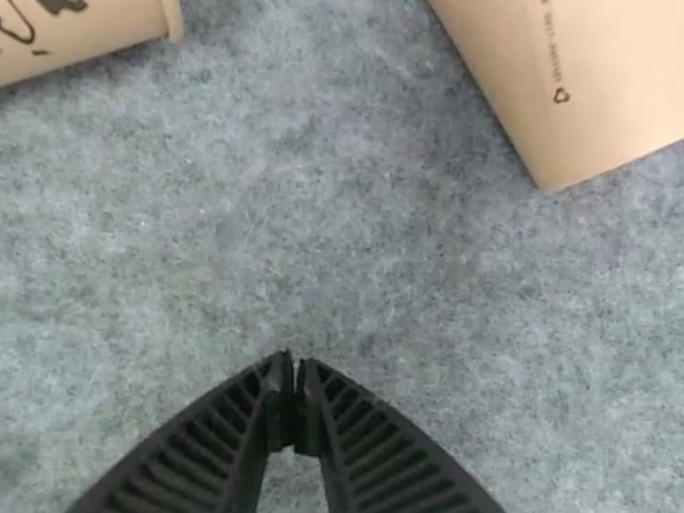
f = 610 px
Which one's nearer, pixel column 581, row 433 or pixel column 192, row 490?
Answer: Pixel column 192, row 490
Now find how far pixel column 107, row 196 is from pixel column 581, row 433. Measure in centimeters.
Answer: 13.7 centimeters
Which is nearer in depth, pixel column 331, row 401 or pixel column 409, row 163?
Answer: Pixel column 331, row 401
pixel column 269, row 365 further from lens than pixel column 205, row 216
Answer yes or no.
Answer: No
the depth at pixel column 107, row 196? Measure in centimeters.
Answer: 15.1 centimeters
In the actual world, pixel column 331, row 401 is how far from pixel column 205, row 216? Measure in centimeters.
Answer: 6.1 centimeters
